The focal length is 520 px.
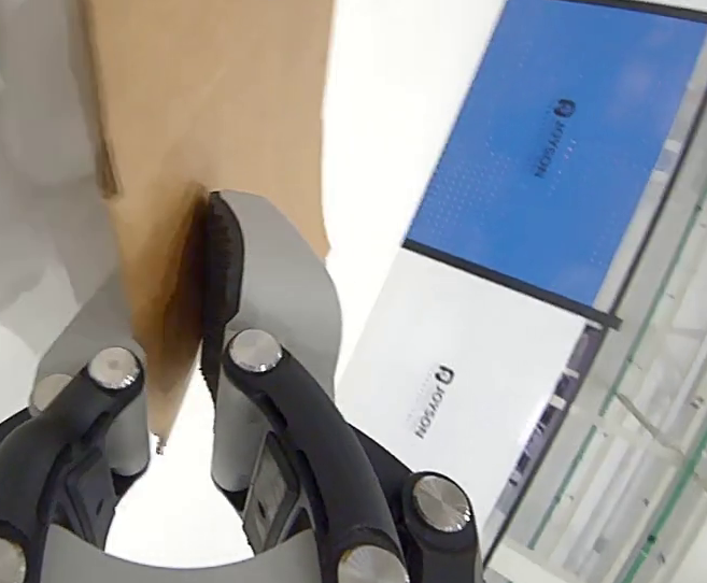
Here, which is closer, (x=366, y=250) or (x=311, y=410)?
(x=311, y=410)

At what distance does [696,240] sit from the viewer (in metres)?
4.40

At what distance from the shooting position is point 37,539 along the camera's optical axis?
0.06m

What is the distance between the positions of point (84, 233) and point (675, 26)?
10.892 ft

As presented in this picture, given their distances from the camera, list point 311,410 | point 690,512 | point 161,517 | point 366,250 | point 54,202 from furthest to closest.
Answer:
1. point 690,512
2. point 366,250
3. point 161,517
4. point 54,202
5. point 311,410

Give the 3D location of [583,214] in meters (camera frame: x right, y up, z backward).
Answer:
(1.127, 0.381, -2.963)

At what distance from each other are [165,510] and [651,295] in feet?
15.25

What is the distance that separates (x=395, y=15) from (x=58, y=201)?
8.50 inches

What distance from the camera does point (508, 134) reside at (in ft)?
9.94

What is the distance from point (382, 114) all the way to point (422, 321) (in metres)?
2.92

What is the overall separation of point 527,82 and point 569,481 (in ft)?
10.64

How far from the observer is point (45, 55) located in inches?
3.87

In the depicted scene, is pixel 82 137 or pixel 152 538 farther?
pixel 152 538

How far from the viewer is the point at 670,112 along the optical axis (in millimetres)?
2807

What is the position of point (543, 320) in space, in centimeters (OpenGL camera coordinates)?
(92.8, -15.7, -302.1)

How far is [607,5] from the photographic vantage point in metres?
2.82

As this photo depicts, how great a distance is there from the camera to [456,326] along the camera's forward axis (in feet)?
10.29

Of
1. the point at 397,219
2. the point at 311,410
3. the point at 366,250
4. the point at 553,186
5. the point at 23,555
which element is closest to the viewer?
the point at 23,555

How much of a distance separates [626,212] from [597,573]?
3.21 metres

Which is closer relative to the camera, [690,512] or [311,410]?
[311,410]

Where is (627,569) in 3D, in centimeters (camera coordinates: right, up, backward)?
(200.6, -210.1, -466.7)

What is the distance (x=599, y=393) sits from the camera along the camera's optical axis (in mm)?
4454

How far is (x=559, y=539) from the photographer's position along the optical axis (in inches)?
190.61
